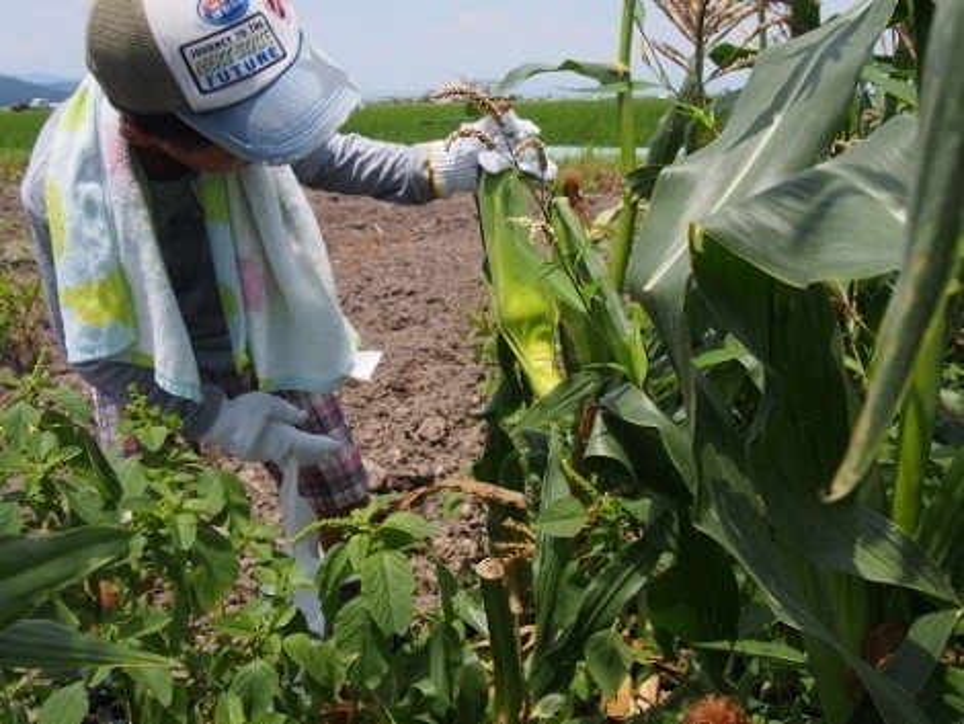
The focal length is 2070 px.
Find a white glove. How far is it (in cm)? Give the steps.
Position in the image: (267, 431)
Endpoints: (216, 419), (339, 448)
Size in the image = sqrt((339 - 216)**2 + (448 - 419)**2) = 126 px
Actual size ~ 15.2 cm
Distance from the camera = focal length * actual size / size in the image = 2070 * 15.2 / 126 = 249.7 cm
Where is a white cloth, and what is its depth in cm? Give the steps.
Position in the image: (140, 284)
Endpoints: (50, 185), (353, 357)
Size in the image = sqrt((353 - 50)**2 + (357 - 185)**2) = 348 px
Actual size ~ 42.3 cm
Distance from the camera = focal length * actual size / size in the image = 2070 * 42.3 / 348 = 251.6 cm
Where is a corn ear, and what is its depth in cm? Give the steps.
Position in the image: (519, 279)
Endpoints: (493, 175), (544, 394)
Size in the image = sqrt((544 - 493)**2 + (394 - 175)**2) = 225 px
Actual size ~ 25.5 cm
Distance from the camera = focal length * actual size / size in the image = 2070 * 25.5 / 225 = 234.6 cm
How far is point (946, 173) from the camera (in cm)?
116.0
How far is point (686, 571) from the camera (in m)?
1.911
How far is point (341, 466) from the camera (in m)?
2.717
